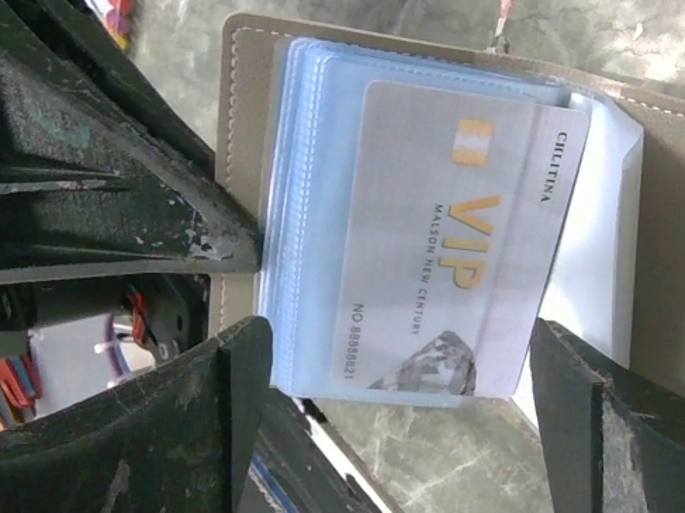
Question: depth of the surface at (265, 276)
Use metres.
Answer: 0.164 metres

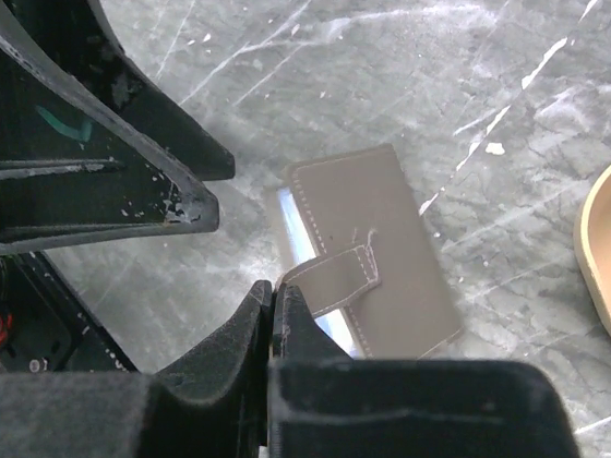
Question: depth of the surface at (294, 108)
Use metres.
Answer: 0.298 metres

